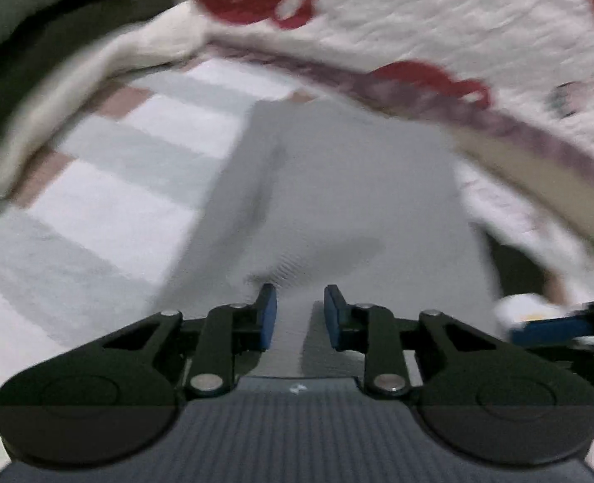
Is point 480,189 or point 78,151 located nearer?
point 78,151

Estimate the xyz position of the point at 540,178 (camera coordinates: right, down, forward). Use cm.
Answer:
(43.5, -10.3, 42.2)

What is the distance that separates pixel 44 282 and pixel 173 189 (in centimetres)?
12.3

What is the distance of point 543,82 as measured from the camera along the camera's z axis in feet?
1.034

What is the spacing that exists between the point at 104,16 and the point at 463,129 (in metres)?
0.509

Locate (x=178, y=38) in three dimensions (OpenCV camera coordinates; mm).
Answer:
(-155, -260, 321)

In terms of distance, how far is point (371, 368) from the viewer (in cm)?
6.9

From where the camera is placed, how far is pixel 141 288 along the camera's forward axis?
0.586 feet

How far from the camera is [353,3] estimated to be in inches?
13.30

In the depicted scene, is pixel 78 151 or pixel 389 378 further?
pixel 78 151

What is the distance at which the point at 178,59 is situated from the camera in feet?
1.131

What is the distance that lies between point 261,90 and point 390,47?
0.197 metres

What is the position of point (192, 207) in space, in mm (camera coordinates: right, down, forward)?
(-79, -25, 227)

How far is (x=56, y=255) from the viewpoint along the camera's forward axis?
166 millimetres

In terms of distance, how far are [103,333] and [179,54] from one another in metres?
0.354

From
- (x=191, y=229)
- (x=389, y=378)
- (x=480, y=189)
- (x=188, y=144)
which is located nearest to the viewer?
(x=389, y=378)

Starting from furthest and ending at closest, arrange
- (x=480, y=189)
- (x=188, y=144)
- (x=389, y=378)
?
(x=480, y=189) > (x=188, y=144) > (x=389, y=378)

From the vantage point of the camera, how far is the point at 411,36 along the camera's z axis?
347 millimetres

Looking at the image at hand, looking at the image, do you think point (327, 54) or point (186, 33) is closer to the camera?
point (186, 33)

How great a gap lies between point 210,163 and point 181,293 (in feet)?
0.428

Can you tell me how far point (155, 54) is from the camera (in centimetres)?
30.7

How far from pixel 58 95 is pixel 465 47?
493mm

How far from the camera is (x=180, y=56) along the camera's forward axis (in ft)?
1.123
